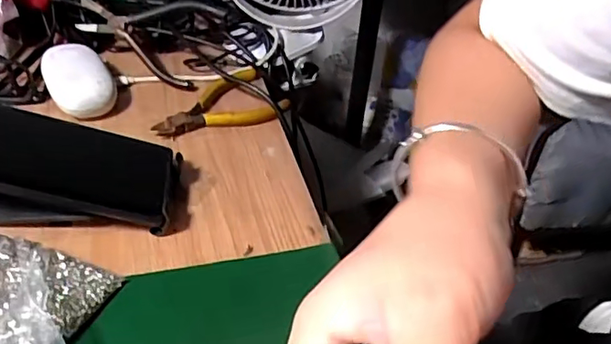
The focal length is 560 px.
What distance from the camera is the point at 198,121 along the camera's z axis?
0.475m

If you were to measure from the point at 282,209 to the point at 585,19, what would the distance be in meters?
0.223

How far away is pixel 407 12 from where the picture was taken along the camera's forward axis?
1.323 meters

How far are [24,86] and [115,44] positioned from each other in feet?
0.344

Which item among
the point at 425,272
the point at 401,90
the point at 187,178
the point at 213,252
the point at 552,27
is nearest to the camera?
the point at 425,272

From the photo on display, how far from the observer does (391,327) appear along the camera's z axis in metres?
0.169

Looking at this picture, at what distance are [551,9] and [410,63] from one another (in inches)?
44.40

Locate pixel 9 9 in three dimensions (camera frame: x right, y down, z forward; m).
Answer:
(-0.278, -0.153, 0.514)

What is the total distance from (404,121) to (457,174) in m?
1.265

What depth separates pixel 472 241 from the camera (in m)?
0.183

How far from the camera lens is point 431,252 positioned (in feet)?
0.590

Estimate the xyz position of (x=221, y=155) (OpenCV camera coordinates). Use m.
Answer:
(-0.069, -0.013, 0.459)

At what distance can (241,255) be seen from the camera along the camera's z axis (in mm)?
376

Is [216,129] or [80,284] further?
[216,129]

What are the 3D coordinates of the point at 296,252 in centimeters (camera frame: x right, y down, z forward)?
(-0.6, 5.5, 38.1)

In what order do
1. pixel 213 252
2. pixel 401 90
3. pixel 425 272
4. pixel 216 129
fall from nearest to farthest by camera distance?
pixel 425 272, pixel 213 252, pixel 216 129, pixel 401 90

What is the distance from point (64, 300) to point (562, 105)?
0.991 feet

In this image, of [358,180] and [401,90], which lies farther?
[401,90]

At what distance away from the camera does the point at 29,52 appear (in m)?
0.550

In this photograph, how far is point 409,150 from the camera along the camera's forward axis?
10.36 inches

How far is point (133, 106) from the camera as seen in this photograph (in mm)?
502

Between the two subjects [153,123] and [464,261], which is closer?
[464,261]

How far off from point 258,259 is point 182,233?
5.9 cm
